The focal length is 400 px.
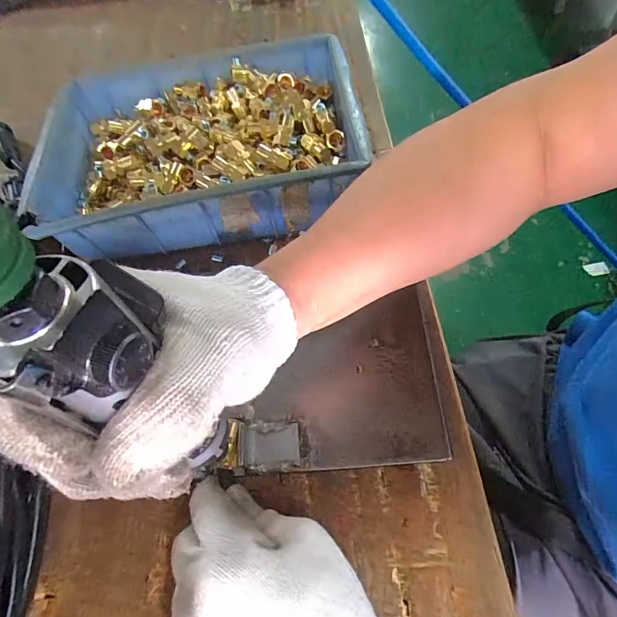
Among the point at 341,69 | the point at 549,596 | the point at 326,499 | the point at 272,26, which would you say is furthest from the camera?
the point at 272,26

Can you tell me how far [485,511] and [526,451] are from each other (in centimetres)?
16.4

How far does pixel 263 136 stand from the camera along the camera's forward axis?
0.399m

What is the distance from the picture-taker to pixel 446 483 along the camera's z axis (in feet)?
0.921

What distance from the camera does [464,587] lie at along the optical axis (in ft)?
0.821

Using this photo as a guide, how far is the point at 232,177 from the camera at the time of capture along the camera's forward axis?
35.9 cm

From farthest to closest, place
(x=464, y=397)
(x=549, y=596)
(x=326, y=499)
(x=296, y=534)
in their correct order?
(x=464, y=397) → (x=549, y=596) → (x=326, y=499) → (x=296, y=534)

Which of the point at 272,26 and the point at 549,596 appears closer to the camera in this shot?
the point at 549,596

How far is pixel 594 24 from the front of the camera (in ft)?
5.292

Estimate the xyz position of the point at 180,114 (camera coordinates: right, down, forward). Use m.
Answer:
(-0.135, -0.205, 0.423)

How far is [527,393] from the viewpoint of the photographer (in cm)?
43.5

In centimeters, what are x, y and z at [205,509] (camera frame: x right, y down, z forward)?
(-5.9, 11.6, 23.0)

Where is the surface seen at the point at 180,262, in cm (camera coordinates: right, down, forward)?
(-12.4, -4.4, 38.9)

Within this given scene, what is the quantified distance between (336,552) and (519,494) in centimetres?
23.2

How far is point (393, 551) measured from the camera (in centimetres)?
26.3

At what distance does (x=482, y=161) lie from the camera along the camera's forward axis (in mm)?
247

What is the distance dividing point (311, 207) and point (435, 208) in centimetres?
14.5

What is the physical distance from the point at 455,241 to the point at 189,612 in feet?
0.819

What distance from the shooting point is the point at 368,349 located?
319 mm

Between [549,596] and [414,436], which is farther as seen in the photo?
[549,596]

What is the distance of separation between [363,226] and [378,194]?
0.090ft

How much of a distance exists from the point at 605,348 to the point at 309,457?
0.281m

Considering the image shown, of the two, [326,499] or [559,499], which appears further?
[559,499]
